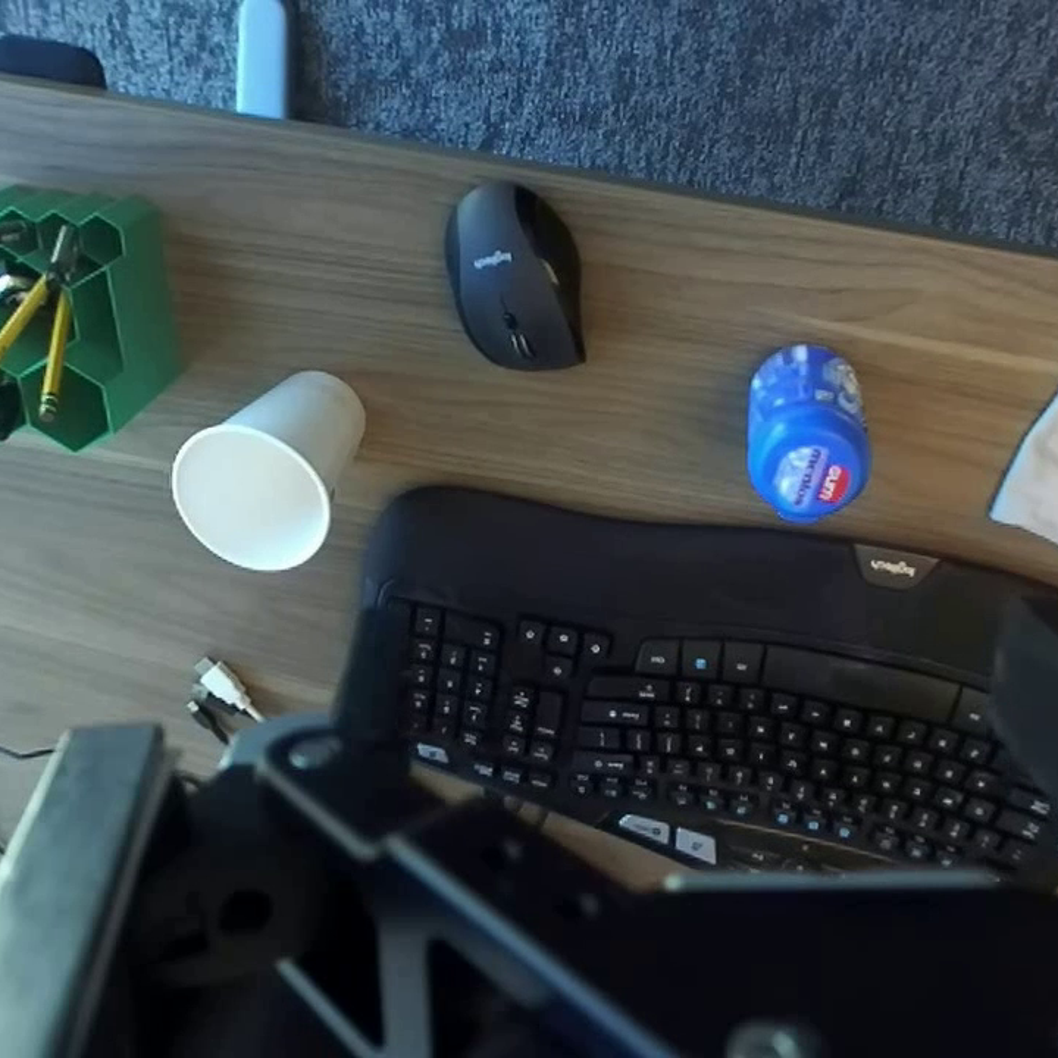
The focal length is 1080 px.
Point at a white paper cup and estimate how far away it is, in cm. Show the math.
Location: (257, 468)
Edges: (192, 532), (363, 429)
Size in the image = √((363 − 192)² + (532 − 429)²) = 200 px
Actual size ≈ 11.1 cm
Distance = focal length × actual size / size in the image = 1080 × 11.1 / 200 = 59.9 cm
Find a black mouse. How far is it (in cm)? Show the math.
Location: (512, 259)
Edges: (508, 184), (518, 368)
Size in the image = √((518 − 508)² + (368 − 184)²) = 184 px
Actual size ≈ 9.4 cm
Distance = focal length × actual size / size in the image = 1080 × 9.4 / 184 = 55.2 cm
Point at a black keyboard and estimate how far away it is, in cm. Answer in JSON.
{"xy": [709, 685], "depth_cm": 63.2}
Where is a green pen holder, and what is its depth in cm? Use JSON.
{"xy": [121, 350], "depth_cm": 59.5}
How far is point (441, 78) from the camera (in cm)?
124.5
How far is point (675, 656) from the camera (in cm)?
63.1
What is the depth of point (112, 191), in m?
0.610
